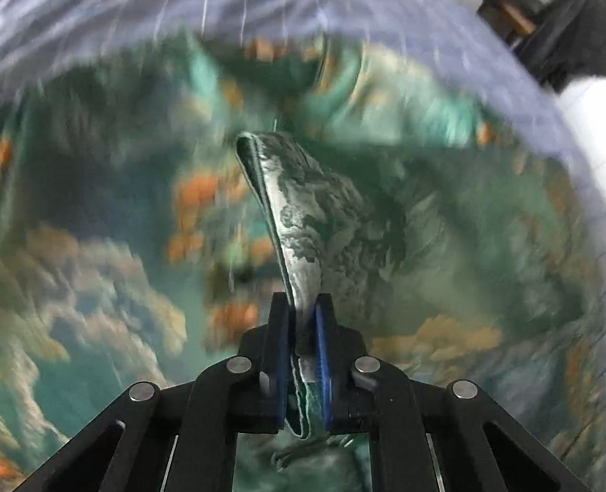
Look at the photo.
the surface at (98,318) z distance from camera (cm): 13
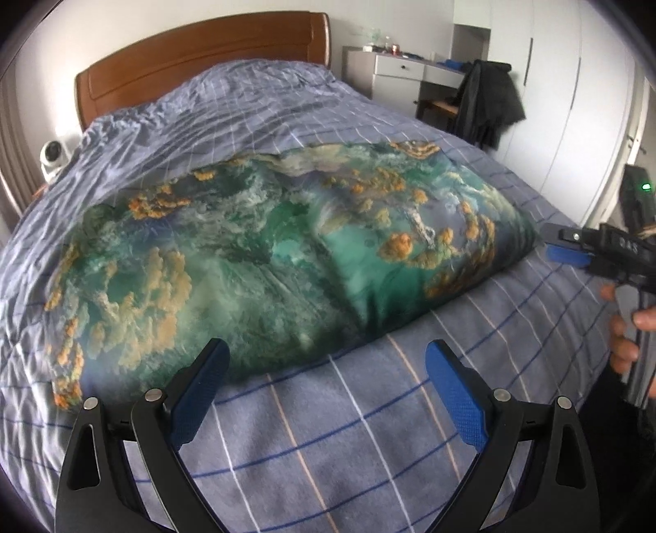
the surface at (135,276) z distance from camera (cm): 16
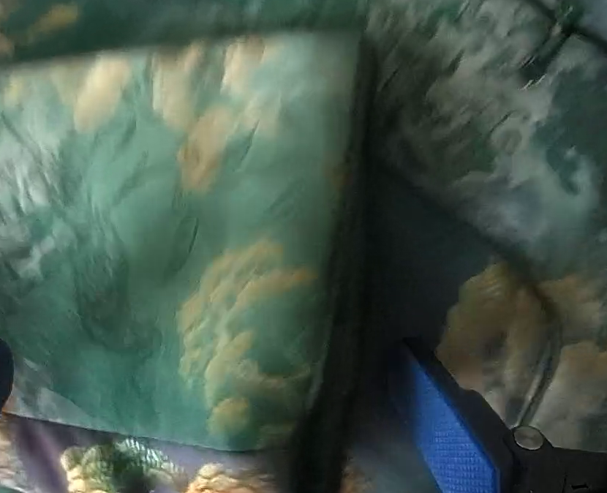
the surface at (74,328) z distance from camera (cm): 11
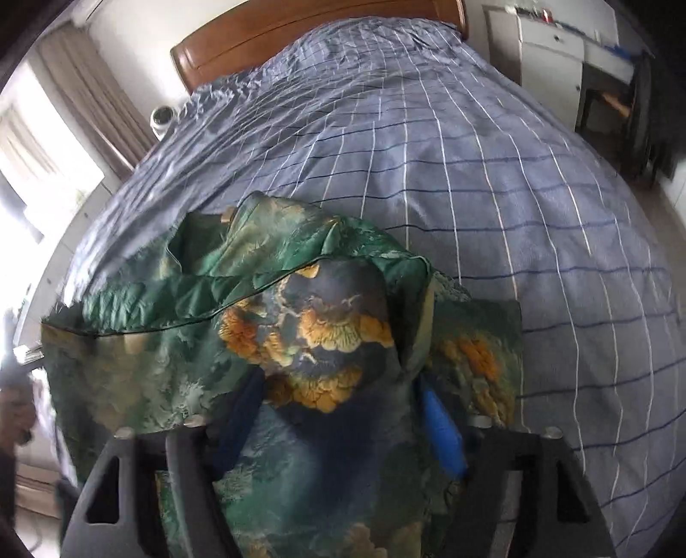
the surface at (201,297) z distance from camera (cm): 17
